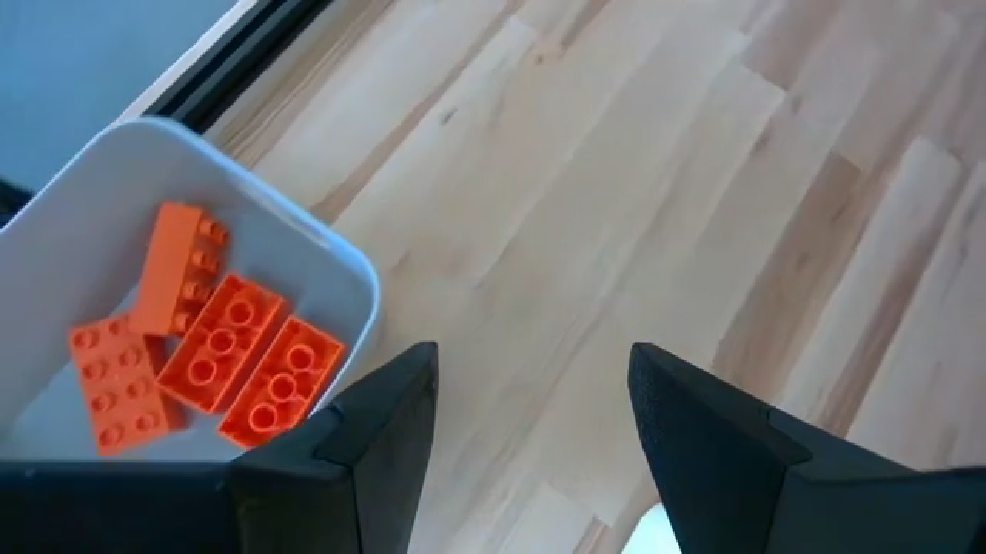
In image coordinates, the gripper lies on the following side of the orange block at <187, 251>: right.
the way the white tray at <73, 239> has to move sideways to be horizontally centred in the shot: right.
